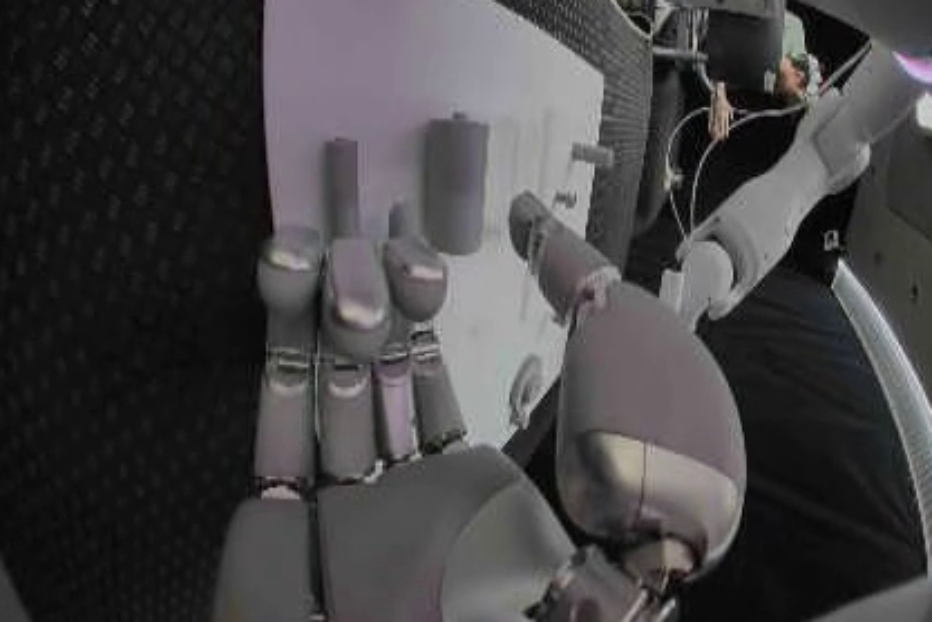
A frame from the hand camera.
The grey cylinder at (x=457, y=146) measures 3.2 cm across.
